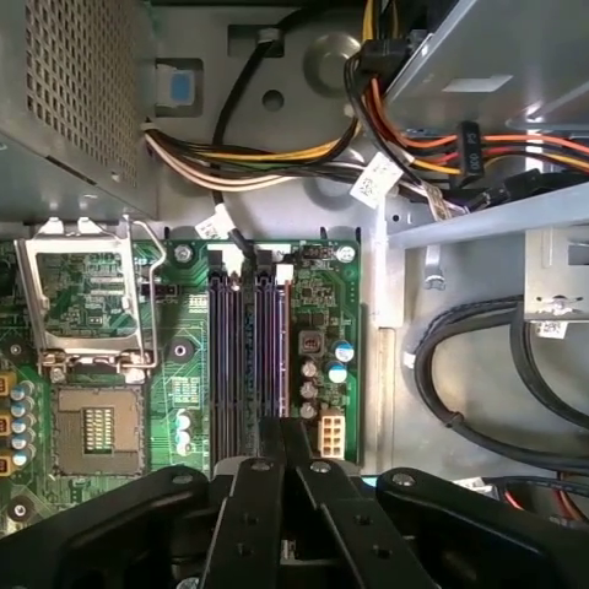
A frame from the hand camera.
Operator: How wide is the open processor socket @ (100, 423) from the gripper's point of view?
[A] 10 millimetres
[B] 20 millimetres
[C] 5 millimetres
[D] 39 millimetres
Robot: D
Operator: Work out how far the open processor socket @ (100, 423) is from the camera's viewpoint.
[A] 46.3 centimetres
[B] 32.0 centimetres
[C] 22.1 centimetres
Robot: C
